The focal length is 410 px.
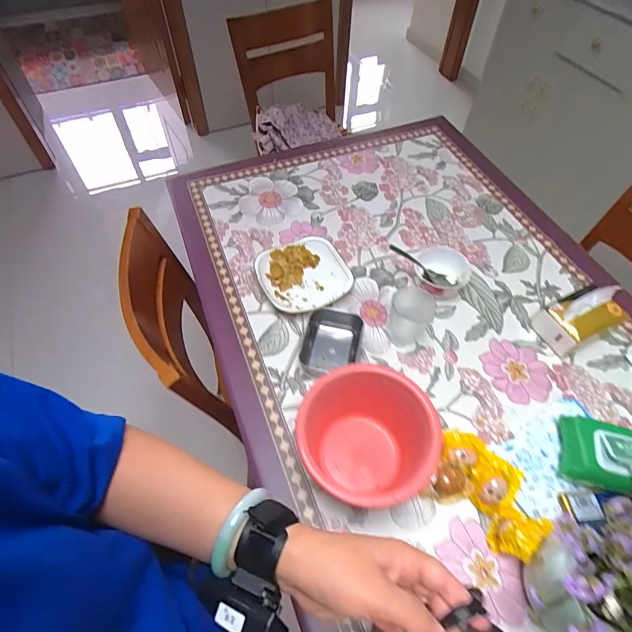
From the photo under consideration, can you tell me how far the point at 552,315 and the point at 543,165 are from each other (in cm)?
126.0

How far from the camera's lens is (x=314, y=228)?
936 millimetres

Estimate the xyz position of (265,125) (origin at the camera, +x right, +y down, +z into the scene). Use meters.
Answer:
(-0.174, -0.658, 1.403)

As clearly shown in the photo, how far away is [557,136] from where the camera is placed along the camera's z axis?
1.645 meters

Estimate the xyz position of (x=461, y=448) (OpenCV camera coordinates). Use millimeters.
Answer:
(224, 206, 627)

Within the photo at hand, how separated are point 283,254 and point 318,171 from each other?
319 mm

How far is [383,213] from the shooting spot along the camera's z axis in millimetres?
975

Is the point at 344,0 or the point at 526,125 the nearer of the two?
the point at 526,125

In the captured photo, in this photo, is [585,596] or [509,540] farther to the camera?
[509,540]

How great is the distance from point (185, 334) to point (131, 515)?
0.716 meters

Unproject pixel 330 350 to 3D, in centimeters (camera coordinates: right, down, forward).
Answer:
(2.7, 6.5, 77.2)

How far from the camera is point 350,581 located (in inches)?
11.19

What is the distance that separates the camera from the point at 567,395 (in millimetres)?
717

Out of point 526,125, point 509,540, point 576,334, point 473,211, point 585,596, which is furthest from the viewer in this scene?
point 526,125

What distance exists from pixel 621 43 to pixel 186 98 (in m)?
1.823

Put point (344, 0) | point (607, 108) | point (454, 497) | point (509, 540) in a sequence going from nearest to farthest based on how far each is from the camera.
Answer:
point (509, 540) < point (454, 497) < point (607, 108) < point (344, 0)

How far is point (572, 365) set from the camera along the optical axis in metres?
0.751

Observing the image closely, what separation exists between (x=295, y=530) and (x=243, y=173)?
2.948 ft

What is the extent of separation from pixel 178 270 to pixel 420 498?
2.261 feet

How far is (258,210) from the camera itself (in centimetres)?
97.5

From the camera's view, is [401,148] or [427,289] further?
[401,148]

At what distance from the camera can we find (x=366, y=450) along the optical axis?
0.668m

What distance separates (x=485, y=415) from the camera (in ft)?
2.299
